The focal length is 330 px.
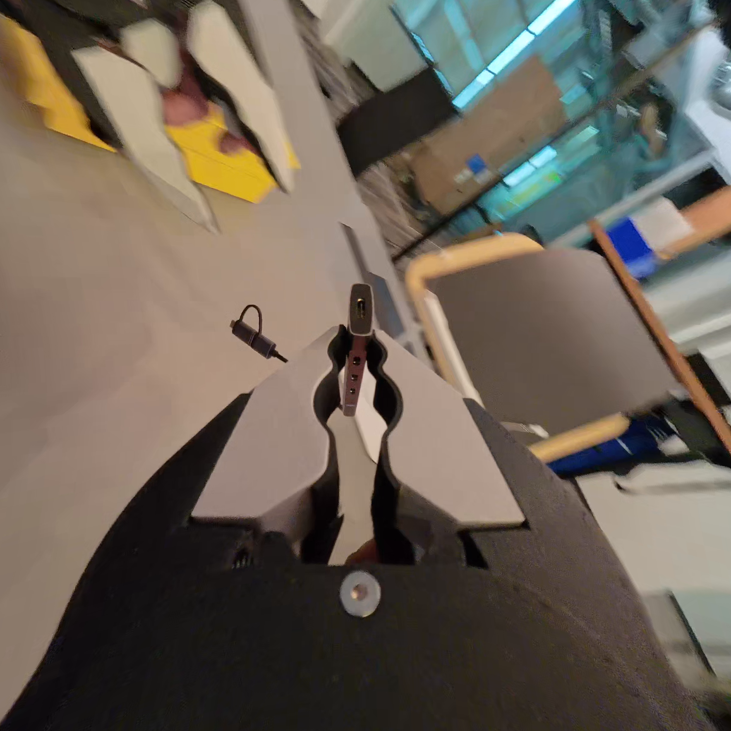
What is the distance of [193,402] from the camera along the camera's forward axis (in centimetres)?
34.6

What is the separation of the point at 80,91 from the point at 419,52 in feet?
20.90

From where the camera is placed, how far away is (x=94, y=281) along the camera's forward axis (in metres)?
0.32

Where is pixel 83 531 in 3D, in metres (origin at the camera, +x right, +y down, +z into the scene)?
(-0.209, 0.123, 0.242)

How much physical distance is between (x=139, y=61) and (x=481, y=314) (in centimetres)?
44.5

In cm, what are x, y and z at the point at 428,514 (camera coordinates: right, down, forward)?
(1.3, 3.0, 6.6)

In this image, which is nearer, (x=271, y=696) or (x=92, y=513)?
(x=271, y=696)

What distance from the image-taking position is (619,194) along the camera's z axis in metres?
4.34

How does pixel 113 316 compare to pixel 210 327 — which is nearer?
pixel 113 316

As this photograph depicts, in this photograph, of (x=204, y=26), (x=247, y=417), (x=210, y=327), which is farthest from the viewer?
(x=210, y=327)

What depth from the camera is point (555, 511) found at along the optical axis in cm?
6.7

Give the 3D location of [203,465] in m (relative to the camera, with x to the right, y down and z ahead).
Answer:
(-0.036, 0.022, 0.073)

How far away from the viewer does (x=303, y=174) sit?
2.482ft

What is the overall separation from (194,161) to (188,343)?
10.48 inches

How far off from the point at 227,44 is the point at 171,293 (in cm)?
26.4

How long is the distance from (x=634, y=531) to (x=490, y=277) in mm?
4696

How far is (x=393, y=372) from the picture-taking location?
105 mm

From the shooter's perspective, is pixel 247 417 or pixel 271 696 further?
pixel 247 417

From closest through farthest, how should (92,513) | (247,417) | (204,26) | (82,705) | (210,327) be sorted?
(82,705) → (247,417) → (204,26) → (92,513) → (210,327)

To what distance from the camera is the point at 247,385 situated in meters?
0.40

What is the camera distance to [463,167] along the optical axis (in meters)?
3.54

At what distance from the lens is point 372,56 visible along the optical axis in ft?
15.04
